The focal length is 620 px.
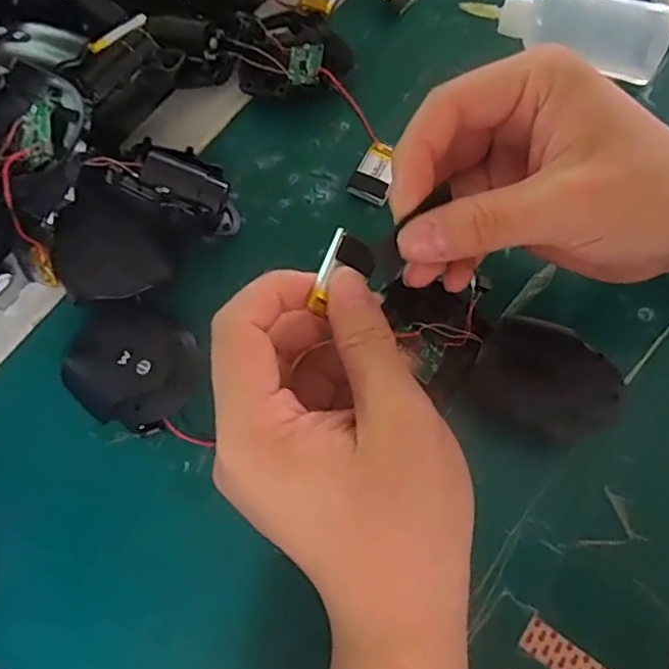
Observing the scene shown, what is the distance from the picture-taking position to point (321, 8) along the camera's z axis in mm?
358

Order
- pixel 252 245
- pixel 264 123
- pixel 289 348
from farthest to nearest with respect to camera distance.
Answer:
pixel 264 123, pixel 252 245, pixel 289 348

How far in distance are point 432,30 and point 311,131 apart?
3.89 inches

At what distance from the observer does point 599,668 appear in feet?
0.756

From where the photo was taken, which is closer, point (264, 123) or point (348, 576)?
point (348, 576)

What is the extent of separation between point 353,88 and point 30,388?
222mm

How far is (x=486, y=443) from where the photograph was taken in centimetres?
26.9

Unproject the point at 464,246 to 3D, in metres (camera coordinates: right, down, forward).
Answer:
(0.044, -0.029, 0.204)

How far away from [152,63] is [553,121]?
19.6cm

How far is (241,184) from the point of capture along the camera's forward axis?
0.315m

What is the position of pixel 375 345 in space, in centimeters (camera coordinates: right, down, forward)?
(1.4, 0.4, 20.4)

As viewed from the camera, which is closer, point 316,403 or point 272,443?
point 272,443

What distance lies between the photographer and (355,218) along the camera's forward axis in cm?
31.0

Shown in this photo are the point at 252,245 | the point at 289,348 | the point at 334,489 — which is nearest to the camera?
the point at 334,489

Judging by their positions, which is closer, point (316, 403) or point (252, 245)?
point (316, 403)

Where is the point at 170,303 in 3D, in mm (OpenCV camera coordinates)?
(-75, -14, 286)

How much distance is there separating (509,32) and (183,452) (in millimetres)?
278

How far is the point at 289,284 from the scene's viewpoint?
214mm

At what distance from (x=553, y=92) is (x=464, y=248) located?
0.198ft

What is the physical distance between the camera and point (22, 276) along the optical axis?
0.981 ft

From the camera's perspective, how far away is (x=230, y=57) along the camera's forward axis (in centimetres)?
33.3

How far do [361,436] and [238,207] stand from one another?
16.2cm

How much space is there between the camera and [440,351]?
272 millimetres
